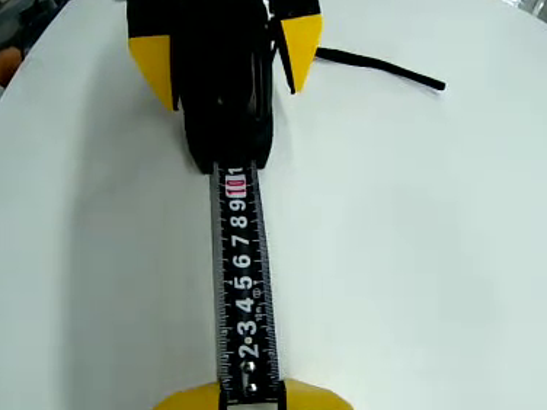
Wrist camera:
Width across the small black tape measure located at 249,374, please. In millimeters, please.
roughly 23 mm
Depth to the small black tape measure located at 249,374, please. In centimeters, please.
Around 11.3 cm.
